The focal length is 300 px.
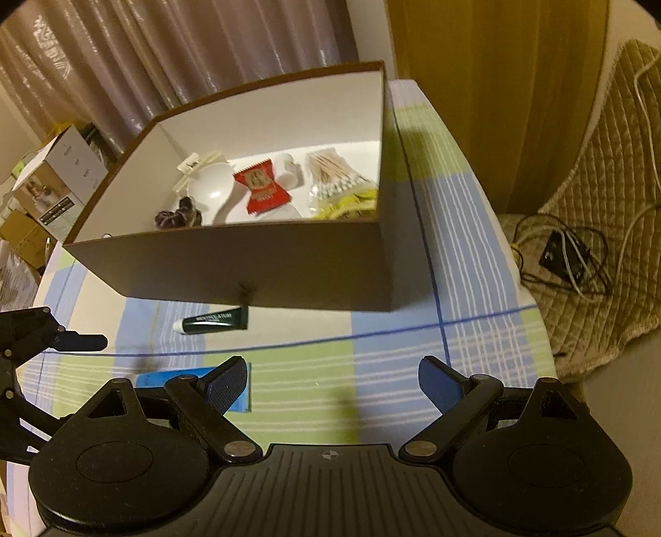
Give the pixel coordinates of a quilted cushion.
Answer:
[599, 206]

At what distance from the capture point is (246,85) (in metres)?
0.316

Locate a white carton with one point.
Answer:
[57,182]

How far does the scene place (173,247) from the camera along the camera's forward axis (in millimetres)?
211

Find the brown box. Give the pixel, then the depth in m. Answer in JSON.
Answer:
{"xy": [248, 264], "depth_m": 0.218}

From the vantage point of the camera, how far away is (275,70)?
1130 mm

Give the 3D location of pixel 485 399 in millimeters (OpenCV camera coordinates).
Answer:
(43, 32, 75)

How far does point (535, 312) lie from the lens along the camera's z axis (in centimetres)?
22.5

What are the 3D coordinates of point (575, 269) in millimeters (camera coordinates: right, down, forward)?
(536, -34, 517)

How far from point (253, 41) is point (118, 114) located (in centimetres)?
77.8

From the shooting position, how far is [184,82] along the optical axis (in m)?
1.080

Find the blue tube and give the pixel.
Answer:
(165, 377)

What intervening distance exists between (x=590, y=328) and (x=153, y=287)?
30.11 inches

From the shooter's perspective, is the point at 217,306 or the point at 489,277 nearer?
the point at 489,277

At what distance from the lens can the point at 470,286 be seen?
251mm

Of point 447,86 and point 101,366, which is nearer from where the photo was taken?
point 101,366

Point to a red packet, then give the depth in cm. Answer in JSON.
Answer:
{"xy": [260, 188], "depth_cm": 33.6}

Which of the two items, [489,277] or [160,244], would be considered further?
[489,277]

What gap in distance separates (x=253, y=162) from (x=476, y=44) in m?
0.460

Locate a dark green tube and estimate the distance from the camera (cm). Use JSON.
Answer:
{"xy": [215, 321], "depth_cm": 28.2}

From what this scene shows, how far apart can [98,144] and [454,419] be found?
1.825 metres

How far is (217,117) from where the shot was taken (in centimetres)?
35.8

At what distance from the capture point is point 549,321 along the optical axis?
1.661 feet
